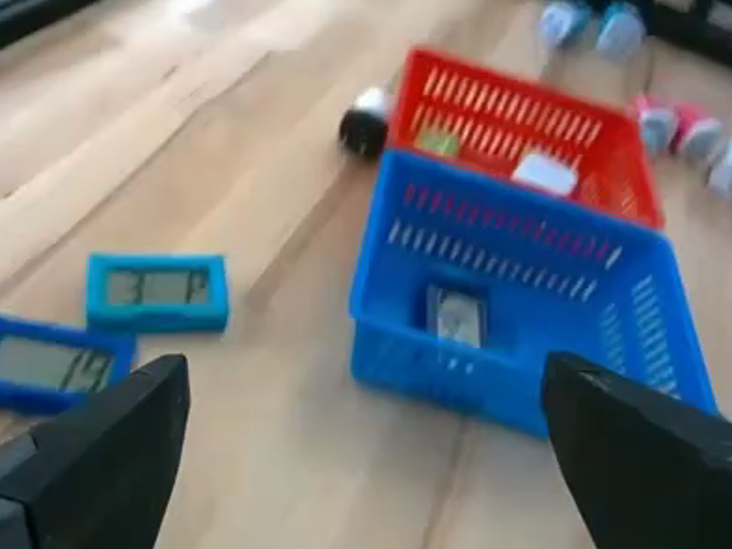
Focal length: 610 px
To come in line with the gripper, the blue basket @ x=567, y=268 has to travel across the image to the left.
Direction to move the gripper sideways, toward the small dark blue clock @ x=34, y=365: left.
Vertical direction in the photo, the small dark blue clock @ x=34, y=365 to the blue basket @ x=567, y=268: up.
